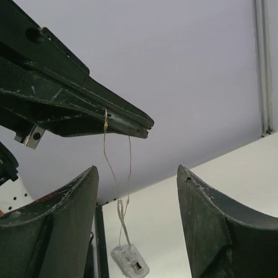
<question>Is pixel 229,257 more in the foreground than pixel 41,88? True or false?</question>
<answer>True</answer>
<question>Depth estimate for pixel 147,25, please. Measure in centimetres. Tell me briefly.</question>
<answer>About 64 centimeters from the camera.</answer>
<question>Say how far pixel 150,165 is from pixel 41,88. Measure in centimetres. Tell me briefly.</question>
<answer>About 75 centimeters, straight-line.</answer>
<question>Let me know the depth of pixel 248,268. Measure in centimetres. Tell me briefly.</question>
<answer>6 centimeters.</answer>
